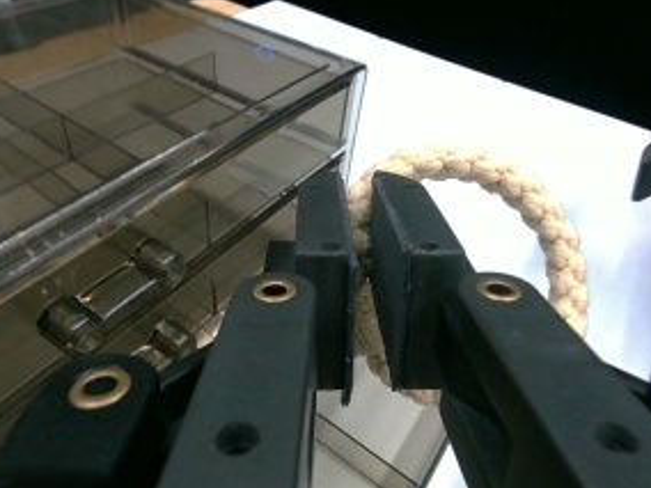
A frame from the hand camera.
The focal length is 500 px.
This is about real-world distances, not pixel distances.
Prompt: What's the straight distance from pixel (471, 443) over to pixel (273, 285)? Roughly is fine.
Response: 4 centimetres

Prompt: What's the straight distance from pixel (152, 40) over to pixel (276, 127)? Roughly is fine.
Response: 11 centimetres

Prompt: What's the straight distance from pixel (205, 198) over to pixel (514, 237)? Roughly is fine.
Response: 20 centimetres

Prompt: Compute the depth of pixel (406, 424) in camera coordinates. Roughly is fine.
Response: 19 centimetres

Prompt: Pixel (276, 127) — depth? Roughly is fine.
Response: 15 centimetres

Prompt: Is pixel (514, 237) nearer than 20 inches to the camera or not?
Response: Yep

